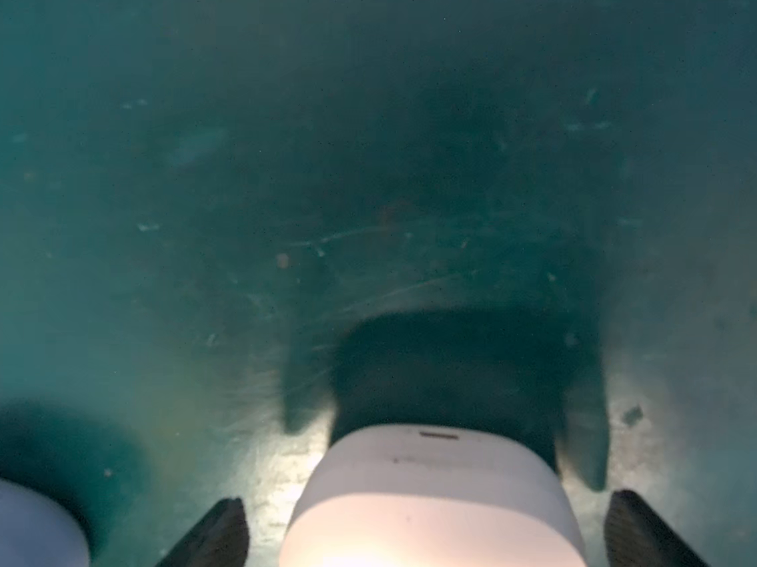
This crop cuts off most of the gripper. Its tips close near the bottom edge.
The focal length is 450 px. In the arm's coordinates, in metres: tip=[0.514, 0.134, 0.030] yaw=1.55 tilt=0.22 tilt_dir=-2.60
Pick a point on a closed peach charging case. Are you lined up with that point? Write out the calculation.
Closed peach charging case: pixel (436, 554)
Going straight down, the gripper lands at: (406, 518)
Gap right in the image ~ 0.007 m
Gap up in the image ~ 0.004 m
Image right, in the arm's axes = (cos(yaw), sin(yaw)) = (cos(1.55), sin(1.55)) = (0.021, 1.000)
Image up, in the arm's axes = (-sin(yaw), cos(yaw)) = (-1.000, 0.021)
Move = gap right * image right + gap up * image up = 0.007 * (0.021, 1.000) + 0.004 * (-1.000, 0.021) = (-0.004, 0.007) m
Target = tip + move = (0.514, 0.134) + (-0.004, 0.007) = (0.510, 0.141) m
Length of the move = sqrt((-0.004)**2 + 0.007**2) = 0.008 m
Lined up (within 0.02 m)? 0.008 < 0.02, so yes
